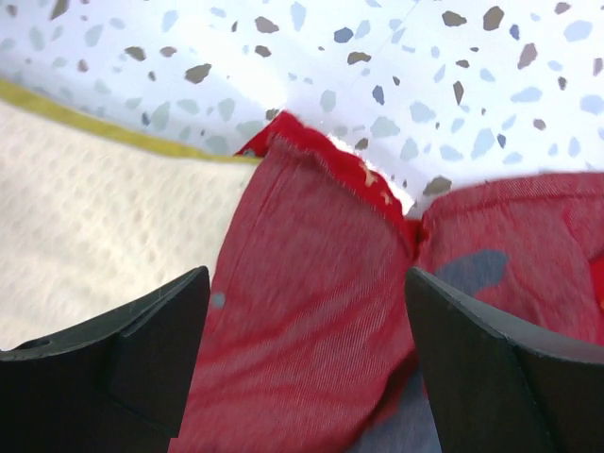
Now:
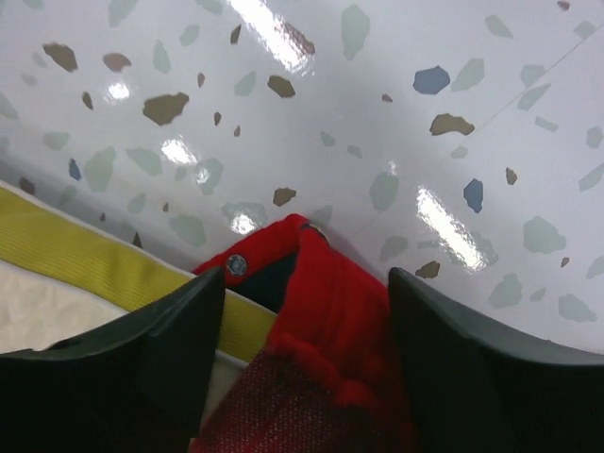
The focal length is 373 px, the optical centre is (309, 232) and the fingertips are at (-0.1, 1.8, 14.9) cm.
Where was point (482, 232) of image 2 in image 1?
[388, 116]
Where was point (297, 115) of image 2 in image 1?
[274, 65]
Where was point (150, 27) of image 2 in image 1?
[187, 29]
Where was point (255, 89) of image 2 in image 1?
[248, 55]
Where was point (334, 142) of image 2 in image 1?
[296, 77]
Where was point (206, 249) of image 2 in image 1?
[228, 154]
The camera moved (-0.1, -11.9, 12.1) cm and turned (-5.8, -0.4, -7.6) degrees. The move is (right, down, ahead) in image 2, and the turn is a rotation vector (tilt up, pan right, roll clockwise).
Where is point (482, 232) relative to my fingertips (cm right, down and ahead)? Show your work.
In image 1: (388, 116)
Lens distortion: small
Without the rotation = (388, 116) rotated by (5.8, 0.4, 7.6) degrees = (411, 85)
Parallax in y = 85 − 232 = -147 px
Pixels from centre = 85 − 232 = -147 px
Depth = (focal length × move down − pixels from centre × move ahead) ÷ parallax = (373 × (-11.9) − (-147) × 12.1) ÷ (-147) = (-4438.7 − (-1778.7)) ÷ (-147) = -2660 ÷ (-147) = 18.1 cm
Right of the camera = (x − centre x) × depth ÷ focal length = (482 − 309) × 18.1 ÷ 373 = 8.4 cm
Down from the camera = (y − centre y) × depth ÷ focal length = (232 − 232) × 18.1 ÷ 373 = 0.0 cm
Offset = (right, down, depth) − fingertips = (8.4, 0.0, 18.1) − (-0.1, 1.8, 14.9) = (8.5, -1.8, 3.2) cm
Between the fingers? no
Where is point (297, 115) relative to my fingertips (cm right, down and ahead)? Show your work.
In image 1: (274, 65)
Lens distortion: small
Without the rotation = (274, 65) rotated by (5.8, 0.4, 7.6) degrees = (301, 14)
Parallax in y = 14 − 115 = -101 px
Pixels from centre = 14 − 232 = -218 px
Depth = (focal length × move down − pixels from centre × move ahead) ÷ parallax = (373 × (-11.9) − (-218) × 12.1) ÷ (-101) = (-4438.7 − (-2637.8)) ÷ (-101) = -1800.9 ÷ (-101) = 17.8 cm
Right of the camera = (x − centre x) × depth ÷ focal length = (297 − 309) × 17.8 ÷ 373 = -0.6 cm
Down from the camera = (y − centre y) × depth ÷ focal length = (115 − 232) × 17.8 ÷ 373 = -5.6 cm
Offset = (right, down, depth) − fingertips = (-0.6, -5.6, 17.8) − (-0.1, 1.8, 14.9) = (-0.5, -7.4, 2.9) cm
Between the fingers? no
